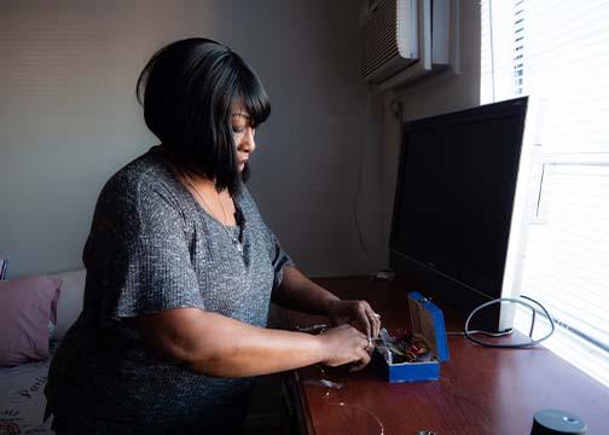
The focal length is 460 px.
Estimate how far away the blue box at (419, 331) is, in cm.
96.3
